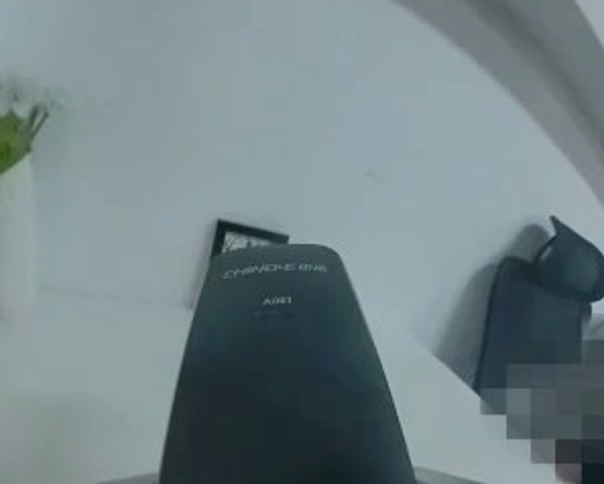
**Question:** What's the z-distance of the point at <204, 236> from the camera? In m, please.
**Answer:** around 0.444 meters

**Question:** how far away is the point at <70, 365> from the camera in this shot
In m, please.
**Answer:** around 0.261 meters

**Question:** Which object has the greater depth, the point at <100, 269> or the point at <411, 188>?
**Answer:** the point at <411, 188>

**Question:** Determine whether the point at <179, 234> is positioned at a distance of less than 1.1 meters from the camera. (Y/N)
**Answer:** Y

**Question:** what is distance of the point at <458, 434> to the camera
In m, please.
**Answer:** around 0.346 meters

**Question:** Report the depth value at the point at <96, 222>. In m, please.
**Answer:** around 0.378 meters

**Question:** What's the straight distance from the point at <179, 234> over to the point at <411, 188>? In m, please.
**Answer:** around 0.406 meters

**Question:** The point at <458, 434> is how far from the point at <96, 222>? In m, please.
**Answer:** around 0.583 meters

